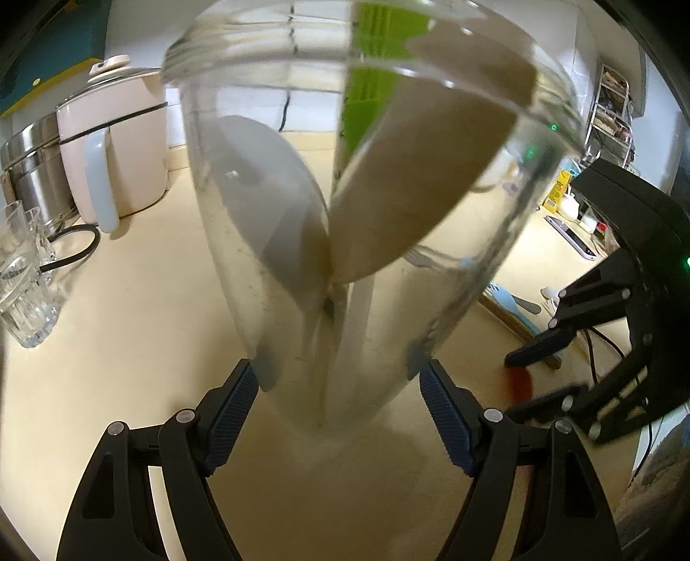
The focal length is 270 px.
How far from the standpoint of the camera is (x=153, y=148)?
9.12 inches

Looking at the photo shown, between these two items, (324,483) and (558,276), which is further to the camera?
(558,276)

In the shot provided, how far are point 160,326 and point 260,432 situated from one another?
105 mm

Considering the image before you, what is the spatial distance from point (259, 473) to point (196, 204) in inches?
11.82

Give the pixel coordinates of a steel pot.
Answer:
(34, 168)

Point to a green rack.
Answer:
(379, 65)

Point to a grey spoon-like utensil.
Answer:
(267, 207)

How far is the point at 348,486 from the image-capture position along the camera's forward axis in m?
0.108

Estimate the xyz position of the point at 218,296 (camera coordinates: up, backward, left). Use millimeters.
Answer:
(-4, -186, 91)

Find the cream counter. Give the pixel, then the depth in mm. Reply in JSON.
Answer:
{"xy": [130, 323], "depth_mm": 152}

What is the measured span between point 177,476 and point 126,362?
13.4cm

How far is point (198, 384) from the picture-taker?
5.30 inches

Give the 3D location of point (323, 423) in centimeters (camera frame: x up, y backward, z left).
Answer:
(-7.3, -13.2, 0.9)

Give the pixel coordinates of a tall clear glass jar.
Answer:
[345,215]

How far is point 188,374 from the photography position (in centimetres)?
13.8

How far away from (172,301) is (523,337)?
294mm

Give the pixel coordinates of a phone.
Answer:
(569, 237)

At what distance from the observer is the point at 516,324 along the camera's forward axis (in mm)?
203

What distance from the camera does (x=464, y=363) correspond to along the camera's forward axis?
17.0cm

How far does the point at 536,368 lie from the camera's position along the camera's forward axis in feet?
0.560

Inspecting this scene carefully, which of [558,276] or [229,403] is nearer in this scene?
[229,403]

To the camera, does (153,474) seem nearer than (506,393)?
Yes

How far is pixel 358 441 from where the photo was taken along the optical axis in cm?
12.7
